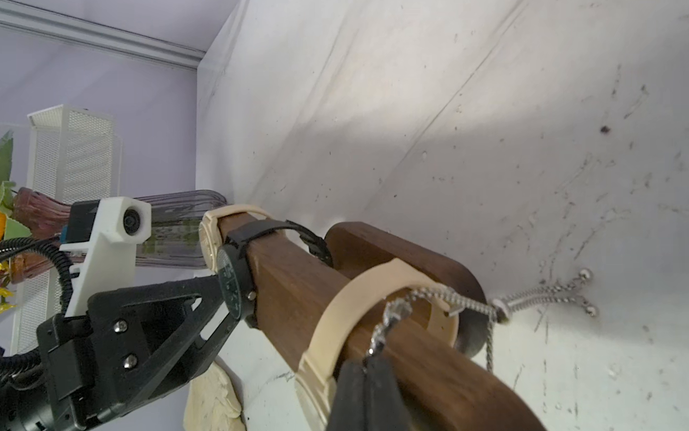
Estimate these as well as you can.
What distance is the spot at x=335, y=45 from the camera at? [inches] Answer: 11.2 in.
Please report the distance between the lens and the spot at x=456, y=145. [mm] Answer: 186 mm.
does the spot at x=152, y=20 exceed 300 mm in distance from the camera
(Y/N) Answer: Y.
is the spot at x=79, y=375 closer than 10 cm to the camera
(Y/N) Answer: N.
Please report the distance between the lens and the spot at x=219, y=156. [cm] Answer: 54.7 cm.
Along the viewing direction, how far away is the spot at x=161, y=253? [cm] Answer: 47.0 cm.
